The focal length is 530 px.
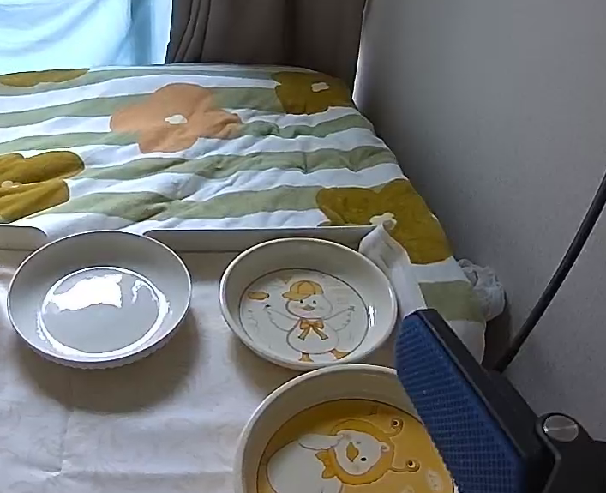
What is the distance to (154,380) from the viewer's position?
0.444 m

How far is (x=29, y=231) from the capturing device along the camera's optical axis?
0.519 m

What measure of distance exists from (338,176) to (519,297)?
0.439 meters

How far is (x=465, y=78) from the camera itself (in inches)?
41.43

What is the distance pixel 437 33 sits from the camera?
3.684 feet

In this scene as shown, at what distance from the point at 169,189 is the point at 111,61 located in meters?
0.834

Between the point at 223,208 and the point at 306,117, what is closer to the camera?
the point at 223,208

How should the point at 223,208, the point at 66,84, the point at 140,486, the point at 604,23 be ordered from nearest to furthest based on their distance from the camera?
the point at 140,486
the point at 604,23
the point at 223,208
the point at 66,84

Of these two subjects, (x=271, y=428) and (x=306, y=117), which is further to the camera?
(x=306, y=117)

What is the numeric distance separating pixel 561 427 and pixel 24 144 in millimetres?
1155

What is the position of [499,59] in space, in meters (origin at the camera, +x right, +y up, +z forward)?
(0.396, 0.336, 0.927)

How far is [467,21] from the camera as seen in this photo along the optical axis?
1.000m

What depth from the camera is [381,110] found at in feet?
4.810

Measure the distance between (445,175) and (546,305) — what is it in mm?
578

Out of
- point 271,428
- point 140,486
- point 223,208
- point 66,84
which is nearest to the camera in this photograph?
point 140,486

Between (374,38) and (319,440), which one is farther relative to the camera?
(374,38)

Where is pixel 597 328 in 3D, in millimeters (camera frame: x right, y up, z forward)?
(480, -145, 745)

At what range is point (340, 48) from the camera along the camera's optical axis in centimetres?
152.9

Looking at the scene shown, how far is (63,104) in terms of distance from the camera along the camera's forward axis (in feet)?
3.737

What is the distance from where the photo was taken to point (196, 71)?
134.4cm

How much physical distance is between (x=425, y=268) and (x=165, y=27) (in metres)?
1.192

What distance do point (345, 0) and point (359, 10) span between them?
0.055 metres

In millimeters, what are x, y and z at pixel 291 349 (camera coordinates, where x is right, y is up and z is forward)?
(-9, -97, 494)
